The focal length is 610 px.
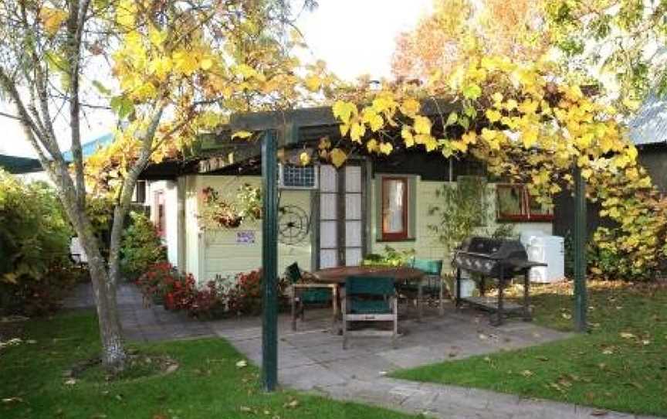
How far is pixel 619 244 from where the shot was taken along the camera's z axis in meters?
12.9

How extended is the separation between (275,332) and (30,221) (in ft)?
17.6

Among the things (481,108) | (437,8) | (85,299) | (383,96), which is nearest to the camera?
(383,96)

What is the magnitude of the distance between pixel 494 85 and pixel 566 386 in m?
3.11

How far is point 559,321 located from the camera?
8828mm

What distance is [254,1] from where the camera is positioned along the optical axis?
6094 mm

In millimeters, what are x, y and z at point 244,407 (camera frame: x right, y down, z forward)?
(-773, 1710, 5324)

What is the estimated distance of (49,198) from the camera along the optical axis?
1077 centimetres

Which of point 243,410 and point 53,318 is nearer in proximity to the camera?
point 243,410

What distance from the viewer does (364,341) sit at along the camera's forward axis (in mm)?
7820

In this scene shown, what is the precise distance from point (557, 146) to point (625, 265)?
7194 millimetres

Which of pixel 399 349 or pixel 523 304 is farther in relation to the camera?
pixel 523 304

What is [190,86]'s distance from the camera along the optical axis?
263 inches

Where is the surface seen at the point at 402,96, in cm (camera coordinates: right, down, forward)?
(65, -106, 576)

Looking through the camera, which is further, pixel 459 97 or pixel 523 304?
pixel 523 304

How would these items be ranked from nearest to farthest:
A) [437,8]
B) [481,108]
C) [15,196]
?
[481,108]
[15,196]
[437,8]

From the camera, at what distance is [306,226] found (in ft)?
35.1

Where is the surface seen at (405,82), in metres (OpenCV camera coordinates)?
(0.79, -1.38, 6.68)

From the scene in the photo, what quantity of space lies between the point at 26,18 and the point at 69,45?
30.1 inches

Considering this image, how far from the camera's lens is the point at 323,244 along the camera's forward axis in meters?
10.9

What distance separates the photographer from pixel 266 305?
5.96 m

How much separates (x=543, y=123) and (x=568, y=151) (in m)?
0.42

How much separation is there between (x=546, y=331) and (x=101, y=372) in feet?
18.3
